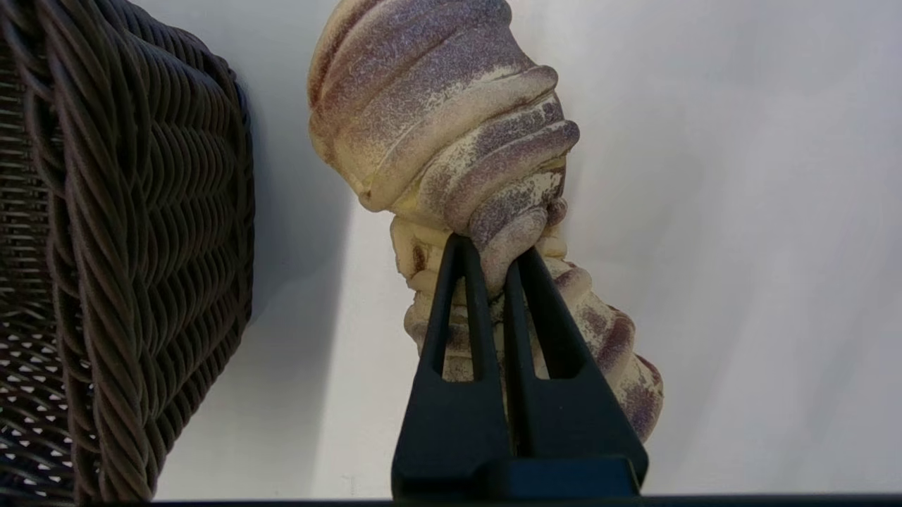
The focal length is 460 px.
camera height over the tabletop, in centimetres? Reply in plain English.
It's 18.8 centimetres up.

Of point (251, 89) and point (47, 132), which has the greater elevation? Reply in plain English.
Point (47, 132) is higher.

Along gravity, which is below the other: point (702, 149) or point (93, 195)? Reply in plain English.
It's point (702, 149).

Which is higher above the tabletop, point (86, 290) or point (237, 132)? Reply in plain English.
It's point (86, 290).

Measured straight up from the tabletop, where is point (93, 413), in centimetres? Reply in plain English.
Its height is 10.5 centimetres.

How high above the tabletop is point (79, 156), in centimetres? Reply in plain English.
It's 10.5 centimetres up.

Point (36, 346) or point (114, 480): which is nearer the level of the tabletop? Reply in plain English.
It's point (36, 346).

